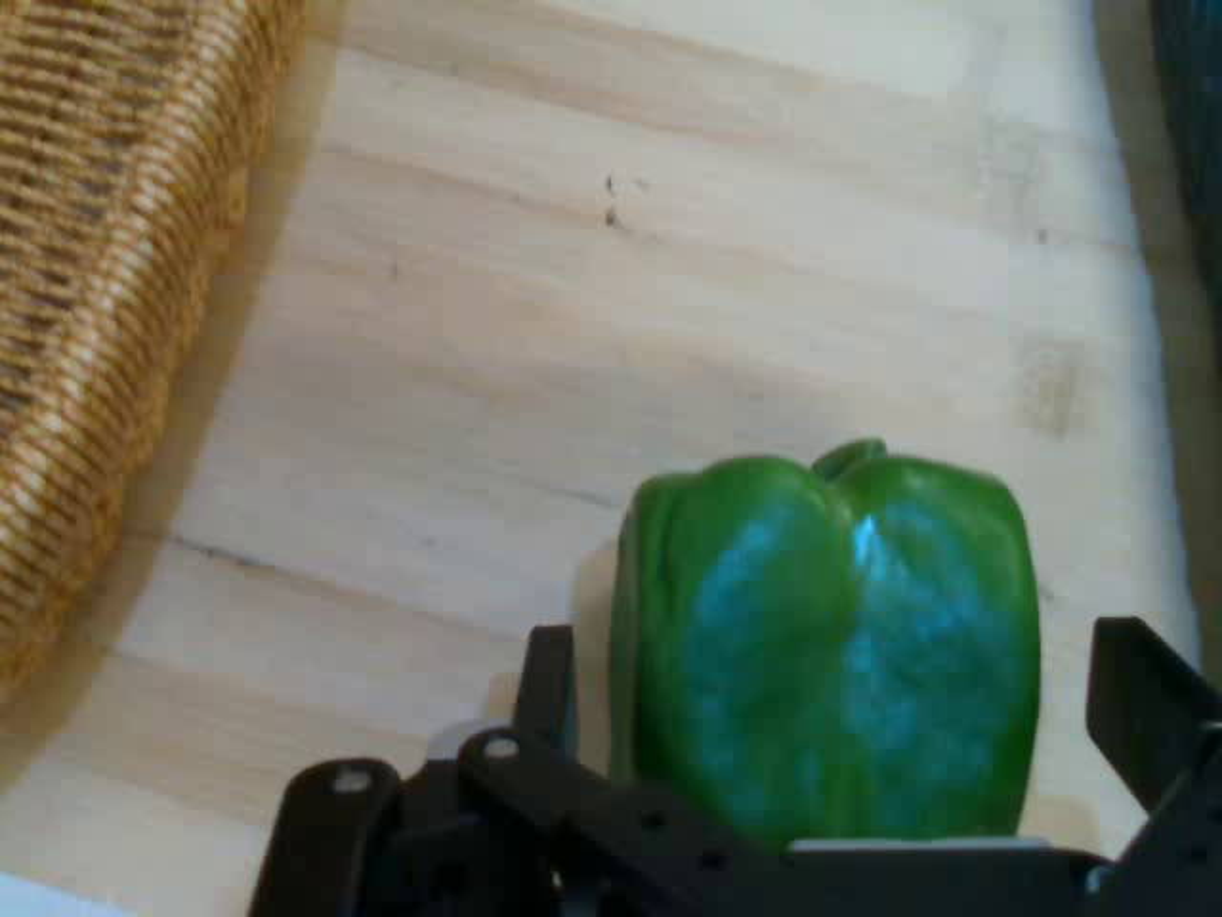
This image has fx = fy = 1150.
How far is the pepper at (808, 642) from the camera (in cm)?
18.0
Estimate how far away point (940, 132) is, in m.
0.258
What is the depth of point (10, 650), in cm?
19.4
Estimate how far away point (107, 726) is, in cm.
22.0
